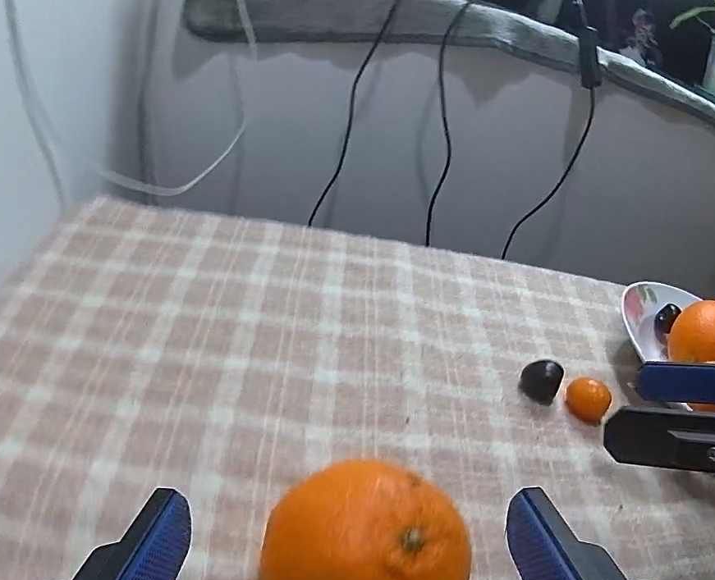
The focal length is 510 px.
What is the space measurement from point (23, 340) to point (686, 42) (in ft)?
4.891

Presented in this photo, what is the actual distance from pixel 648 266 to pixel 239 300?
1.889 feet

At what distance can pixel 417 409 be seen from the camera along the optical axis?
258 millimetres

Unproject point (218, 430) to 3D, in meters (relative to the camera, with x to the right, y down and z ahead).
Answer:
(-0.065, 0.064, 0.222)

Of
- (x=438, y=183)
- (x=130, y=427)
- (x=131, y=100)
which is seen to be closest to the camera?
(x=130, y=427)

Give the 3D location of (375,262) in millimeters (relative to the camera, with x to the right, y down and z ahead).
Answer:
(13, -20, 362)

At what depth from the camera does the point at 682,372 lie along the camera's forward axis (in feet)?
0.645

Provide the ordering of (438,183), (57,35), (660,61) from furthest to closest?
(660,61) → (438,183) → (57,35)

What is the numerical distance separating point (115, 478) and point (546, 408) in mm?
234

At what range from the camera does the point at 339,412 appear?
248 millimetres

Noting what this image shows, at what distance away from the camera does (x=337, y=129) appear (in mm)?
523

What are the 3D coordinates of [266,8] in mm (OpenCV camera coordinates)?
(-86, -278, 434)

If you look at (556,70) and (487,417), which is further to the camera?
(556,70)

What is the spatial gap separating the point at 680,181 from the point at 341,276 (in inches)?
19.38

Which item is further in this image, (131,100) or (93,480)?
(131,100)

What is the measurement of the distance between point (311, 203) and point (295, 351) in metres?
0.326

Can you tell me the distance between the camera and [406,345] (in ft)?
0.971

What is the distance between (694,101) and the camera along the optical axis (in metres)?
0.479

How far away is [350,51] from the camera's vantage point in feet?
1.547

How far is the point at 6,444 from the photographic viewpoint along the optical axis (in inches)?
7.30

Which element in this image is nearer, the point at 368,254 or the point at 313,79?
the point at 368,254

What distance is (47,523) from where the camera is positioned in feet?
0.529

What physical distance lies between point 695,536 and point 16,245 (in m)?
0.461
